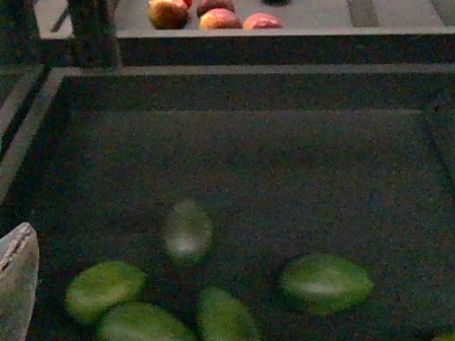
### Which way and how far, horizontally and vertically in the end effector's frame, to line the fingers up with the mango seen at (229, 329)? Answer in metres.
0.010 m right, then 0.309 m down.

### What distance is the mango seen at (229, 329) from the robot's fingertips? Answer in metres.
0.385 m.

